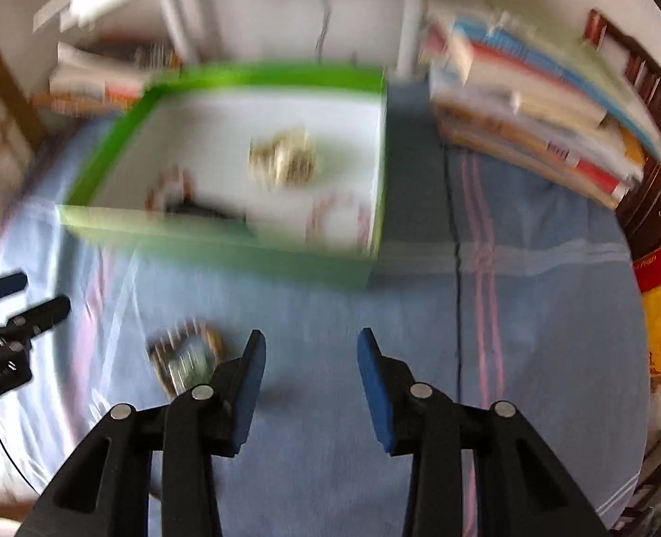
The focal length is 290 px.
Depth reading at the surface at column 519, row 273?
22.8 cm
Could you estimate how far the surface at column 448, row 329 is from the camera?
20.9 cm
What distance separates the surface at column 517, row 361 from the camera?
19.4 cm
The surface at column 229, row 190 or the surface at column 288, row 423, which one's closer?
the surface at column 288, row 423
